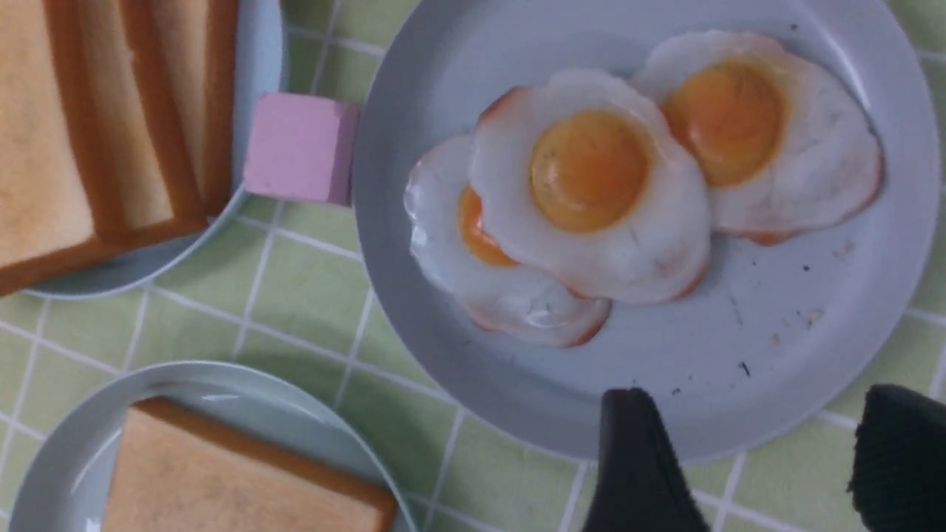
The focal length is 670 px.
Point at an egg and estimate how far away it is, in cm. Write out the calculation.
Pixel: (766, 119)
Edges: (709, 31), (822, 228)
Span in pixels = √((822 − 709)² + (228 − 31)²) = 227 px
Physical span ≈ 7.5 cm
Depth = focal length × physical span ÷ span in pixels = 670 × 7.5 ÷ 227 = 22.1 cm
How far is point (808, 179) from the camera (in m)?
0.217
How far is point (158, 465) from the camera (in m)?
0.259
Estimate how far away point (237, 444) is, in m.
0.256
